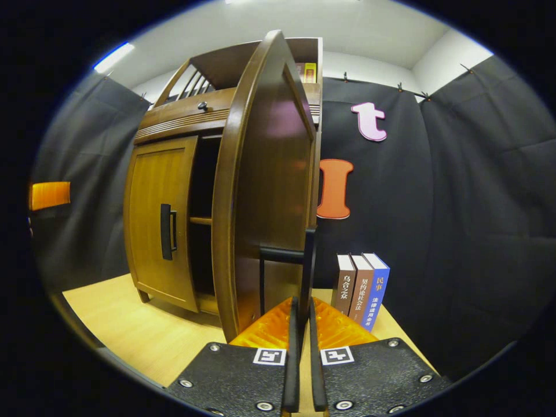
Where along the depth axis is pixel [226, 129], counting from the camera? 0.111 meters
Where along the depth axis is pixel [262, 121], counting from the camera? 0.137 meters
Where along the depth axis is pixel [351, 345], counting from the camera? 0.064 meters
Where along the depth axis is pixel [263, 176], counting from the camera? 0.151 meters
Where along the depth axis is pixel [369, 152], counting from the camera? 0.810 meters
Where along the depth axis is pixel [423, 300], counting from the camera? 0.698 meters
